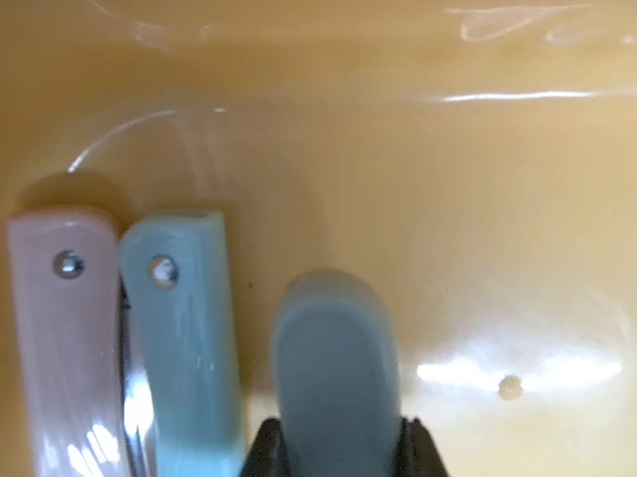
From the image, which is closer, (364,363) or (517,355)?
(364,363)

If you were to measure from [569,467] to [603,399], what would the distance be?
0.059 feet

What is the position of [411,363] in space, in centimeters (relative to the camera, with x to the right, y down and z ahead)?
(2.2, 2.6, 11.0)

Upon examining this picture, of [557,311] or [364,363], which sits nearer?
[364,363]

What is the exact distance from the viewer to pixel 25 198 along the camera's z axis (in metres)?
0.105

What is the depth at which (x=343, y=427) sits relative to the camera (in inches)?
3.35

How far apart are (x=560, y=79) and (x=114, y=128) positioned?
0.092 meters

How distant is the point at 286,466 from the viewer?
0.286 feet

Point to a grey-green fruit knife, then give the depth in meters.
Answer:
(333, 353), 0.082 meters

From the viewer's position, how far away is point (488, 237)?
101 millimetres

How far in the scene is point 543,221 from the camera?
9.9cm

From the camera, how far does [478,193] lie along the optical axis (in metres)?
0.098

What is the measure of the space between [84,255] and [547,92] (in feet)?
0.323

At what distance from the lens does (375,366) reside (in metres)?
0.083

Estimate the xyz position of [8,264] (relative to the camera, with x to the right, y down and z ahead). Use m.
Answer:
(-0.063, 0.004, 0.103)

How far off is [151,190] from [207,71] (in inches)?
1.05

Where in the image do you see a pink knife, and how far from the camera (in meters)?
[75,399], 0.108 meters

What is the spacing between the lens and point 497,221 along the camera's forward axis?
100 millimetres

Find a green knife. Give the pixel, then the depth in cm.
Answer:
(185, 361), 10.3 cm
